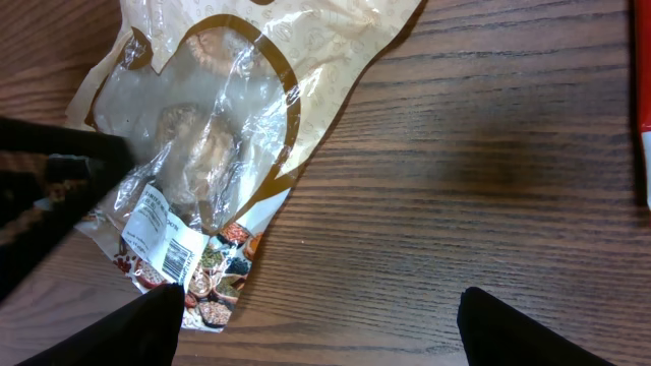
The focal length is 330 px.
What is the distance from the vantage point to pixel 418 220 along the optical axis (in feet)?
0.47

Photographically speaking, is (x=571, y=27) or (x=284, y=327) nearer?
(x=571, y=27)

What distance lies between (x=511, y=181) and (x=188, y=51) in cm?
16.4

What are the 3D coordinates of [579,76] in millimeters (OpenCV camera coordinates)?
(89, -36, 113)

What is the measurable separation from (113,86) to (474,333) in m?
0.22

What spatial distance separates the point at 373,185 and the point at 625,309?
0.337 ft

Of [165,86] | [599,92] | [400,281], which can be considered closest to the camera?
[599,92]

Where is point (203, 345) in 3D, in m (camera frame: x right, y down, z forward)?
(-0.077, 0.106, 0.212)

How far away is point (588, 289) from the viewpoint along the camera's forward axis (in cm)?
12.3

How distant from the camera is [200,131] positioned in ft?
0.54

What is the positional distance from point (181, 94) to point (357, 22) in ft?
0.32

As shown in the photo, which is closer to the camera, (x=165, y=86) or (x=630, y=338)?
(x=630, y=338)

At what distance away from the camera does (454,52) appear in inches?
5.00

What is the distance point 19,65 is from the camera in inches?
9.34

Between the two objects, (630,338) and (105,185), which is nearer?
(630,338)

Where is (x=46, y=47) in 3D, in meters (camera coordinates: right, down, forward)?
(-0.188, -0.091, 0.223)

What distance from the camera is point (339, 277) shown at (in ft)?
0.54

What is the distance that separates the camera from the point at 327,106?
151 millimetres

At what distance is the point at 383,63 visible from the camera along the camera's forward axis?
0.14m

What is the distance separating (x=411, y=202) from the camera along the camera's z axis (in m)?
0.14

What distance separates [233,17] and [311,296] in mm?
143

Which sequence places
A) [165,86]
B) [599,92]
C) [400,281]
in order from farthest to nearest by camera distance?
[165,86] → [400,281] → [599,92]

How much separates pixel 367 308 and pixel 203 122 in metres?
0.12
